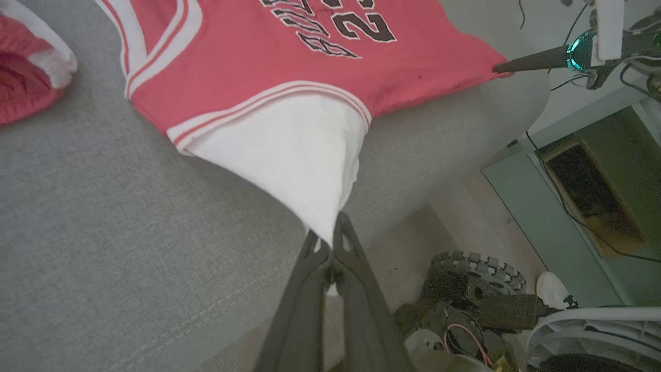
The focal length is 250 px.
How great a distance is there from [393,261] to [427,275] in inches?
4.19

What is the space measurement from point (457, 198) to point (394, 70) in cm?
67.1

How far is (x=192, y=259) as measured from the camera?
0.590ft

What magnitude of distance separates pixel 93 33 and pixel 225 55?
101mm

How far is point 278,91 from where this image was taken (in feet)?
0.507

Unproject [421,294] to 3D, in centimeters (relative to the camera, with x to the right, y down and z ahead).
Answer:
(23.9, 25.4, 65.7)

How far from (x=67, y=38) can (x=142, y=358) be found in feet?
0.776

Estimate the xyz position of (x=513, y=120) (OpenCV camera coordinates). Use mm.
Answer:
(317, -134, 428)

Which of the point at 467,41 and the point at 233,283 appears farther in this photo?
the point at 467,41

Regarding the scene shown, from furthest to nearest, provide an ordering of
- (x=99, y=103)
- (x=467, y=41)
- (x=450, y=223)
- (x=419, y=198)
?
(x=450, y=223)
(x=467, y=41)
(x=419, y=198)
(x=99, y=103)

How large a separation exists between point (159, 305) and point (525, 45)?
72.9 centimetres

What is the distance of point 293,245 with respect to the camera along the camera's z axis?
22.0 centimetres

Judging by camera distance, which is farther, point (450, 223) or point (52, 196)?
point (450, 223)

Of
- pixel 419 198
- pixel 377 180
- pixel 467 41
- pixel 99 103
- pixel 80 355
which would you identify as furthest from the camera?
pixel 467 41

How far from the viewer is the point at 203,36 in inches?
7.80

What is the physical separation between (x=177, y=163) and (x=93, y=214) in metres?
0.061

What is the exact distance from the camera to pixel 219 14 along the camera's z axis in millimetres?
213

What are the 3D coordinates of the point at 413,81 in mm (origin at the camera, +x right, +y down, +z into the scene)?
(93, -131, 282)

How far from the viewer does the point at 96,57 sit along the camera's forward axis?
17.7 centimetres

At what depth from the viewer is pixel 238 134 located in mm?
144

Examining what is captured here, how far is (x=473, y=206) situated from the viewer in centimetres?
84.4

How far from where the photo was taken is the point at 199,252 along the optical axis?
18.3 centimetres

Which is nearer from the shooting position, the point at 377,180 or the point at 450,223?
the point at 377,180
